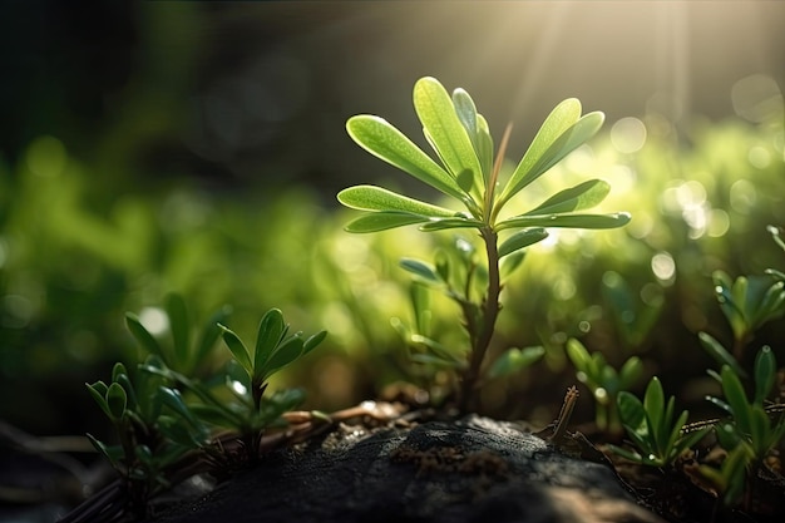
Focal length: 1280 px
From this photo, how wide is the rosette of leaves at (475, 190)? Around 2.4 in.
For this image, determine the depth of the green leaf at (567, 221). Around 11.1 in.
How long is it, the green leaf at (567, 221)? Around 1.1 in.
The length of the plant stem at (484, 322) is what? Around 1.7 in.
